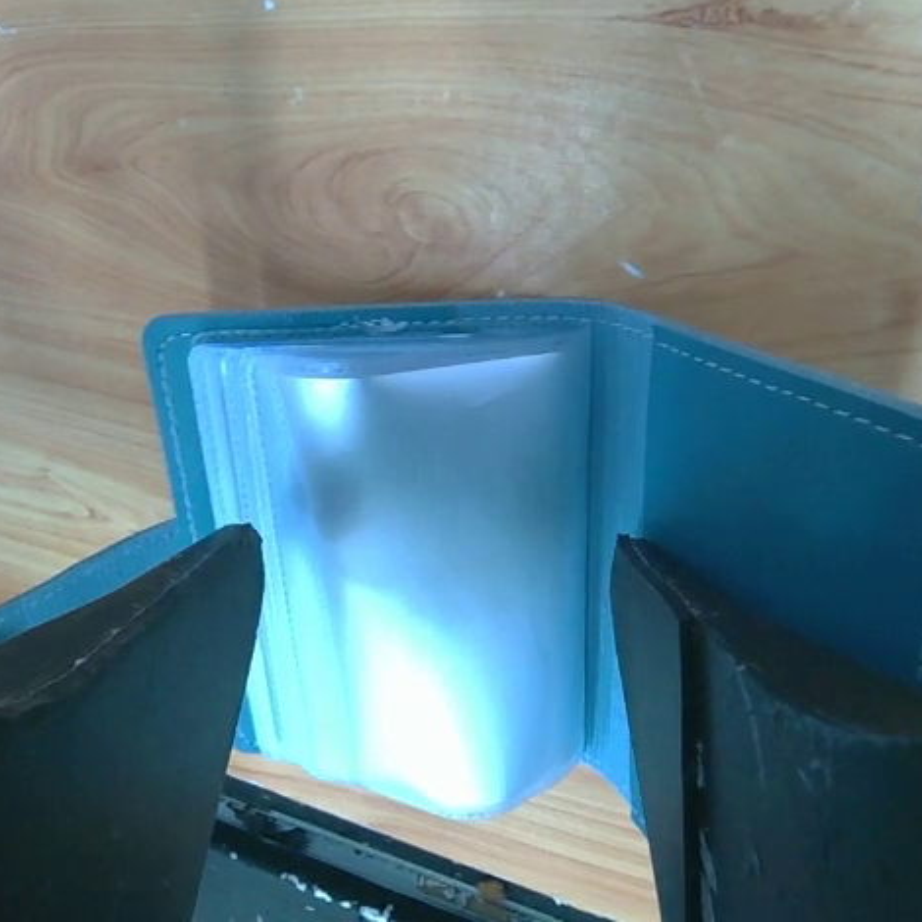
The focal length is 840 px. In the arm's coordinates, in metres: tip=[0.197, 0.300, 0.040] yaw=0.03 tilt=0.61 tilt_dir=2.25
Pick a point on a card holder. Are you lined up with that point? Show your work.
Card holder: at (442, 442)
Where the gripper would land if lowered vertically: (432, 548)
Error right in the picture ≈ 0.005 m
Error up in the picture ≈ 0.024 m
Picture right, in the arm's axes = (cos(yaw), sin(yaw)) = (cos(0.03), sin(0.03)) = (1.000, 0.030)
Picture up, in the arm's axes = (-sin(yaw), cos(yaw)) = (-0.030, 1.000)
Move = error right · picture right + error up · picture up = 0.005 · (1.000, 0.030) + 0.024 · (-0.030, 1.000) = (0.004, 0.024) m
New position = tip + move = (0.197, 0.300) + (0.004, 0.024) = (0.201, 0.324) m
Length of the move = √(0.004² + 0.024²) = 0.024 m
Lined up (within 0.02 m)? 0.024 ≥ 0.02, so no
